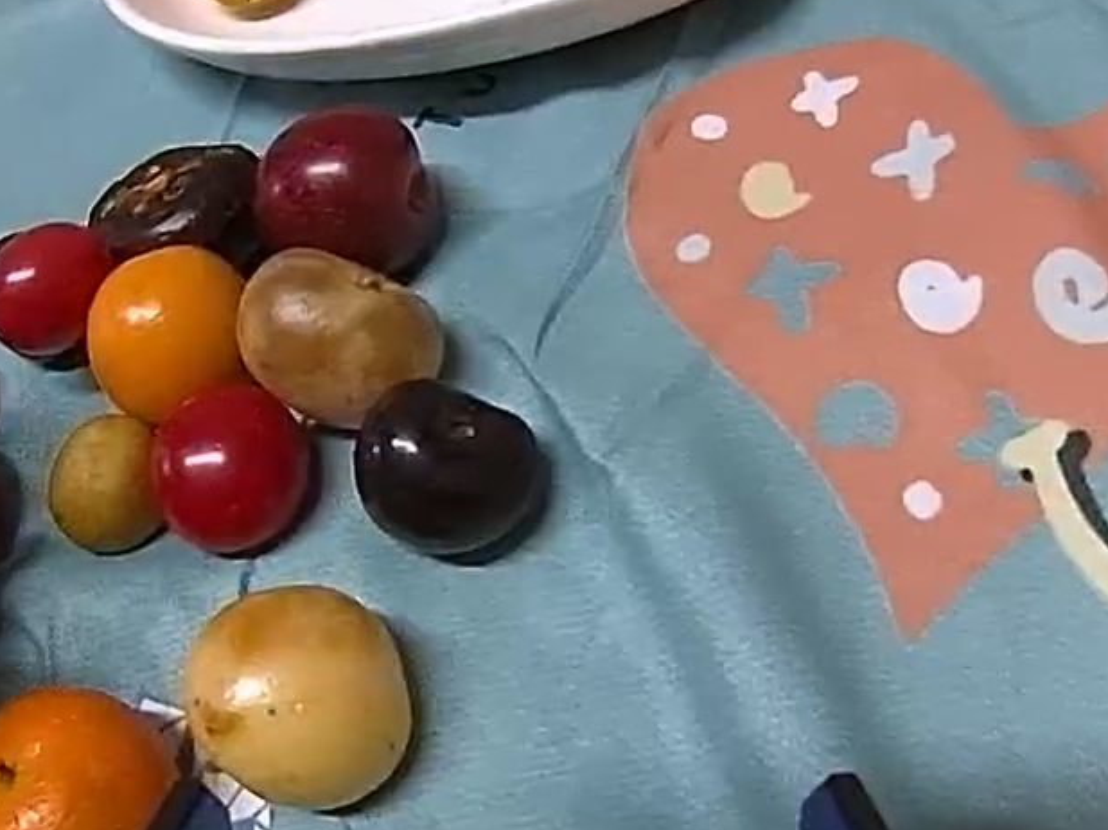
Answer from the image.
* **the yellow fruit near (300,694) width across:** 1.4 inches
* **depth to the yellow fruit near (300,694):** 6.5 inches
* **the orange mandarin near (58,798) observed depth:** 6.5 inches
